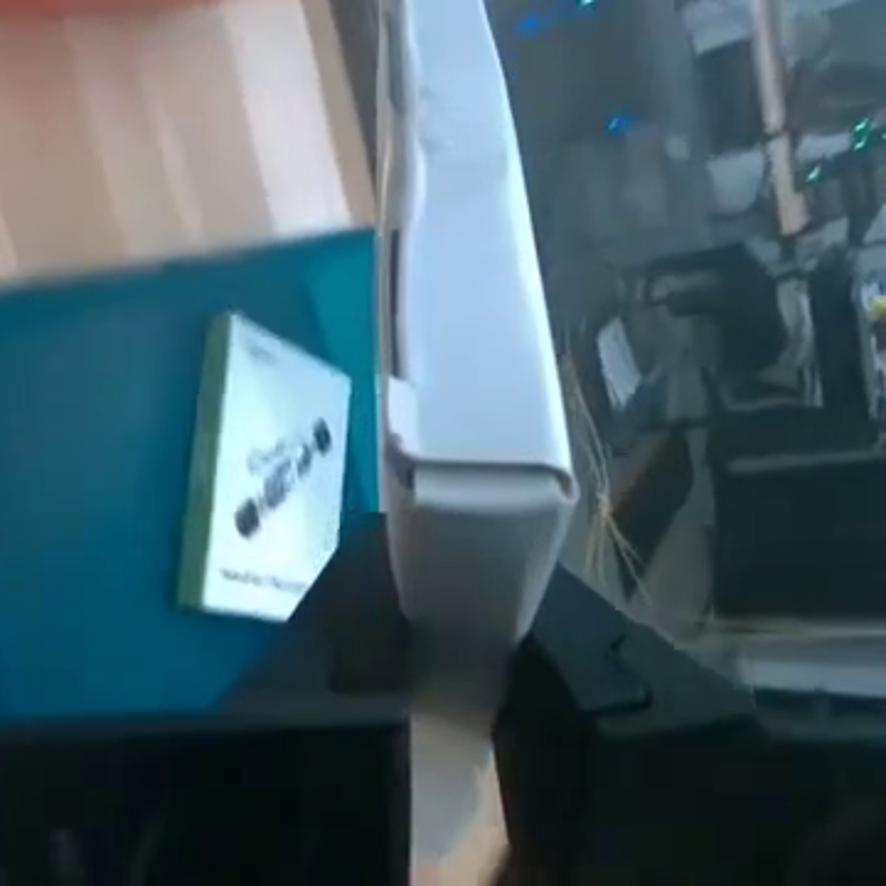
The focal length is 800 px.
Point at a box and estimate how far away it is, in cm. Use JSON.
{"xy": [264, 508], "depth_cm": 33.9}
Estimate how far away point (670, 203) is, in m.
3.56
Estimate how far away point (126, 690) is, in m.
0.29
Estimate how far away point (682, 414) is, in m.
3.93
